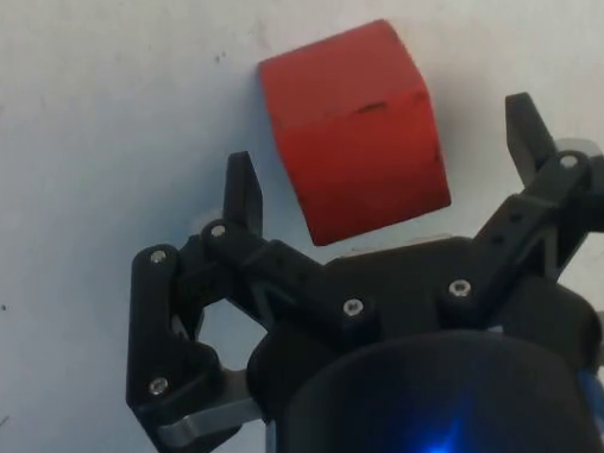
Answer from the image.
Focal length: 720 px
Check which of the spot at (459, 124) and the spot at (297, 69) is farther from the camera. -> spot at (459, 124)
Check which of the spot at (377, 448) and the spot at (602, 125) is farther from the camera. -> spot at (602, 125)
Check which of the spot at (359, 416) and the cube seen at (353, 131) is farther from the camera. -> cube seen at (353, 131)
Check which of the spot at (111, 319) and the spot at (46, 88) is farther from the camera. -> spot at (111, 319)
Distance from the cube seen at (353, 131) to the spot at (359, 416)? Use m. Round it. -> 0.12
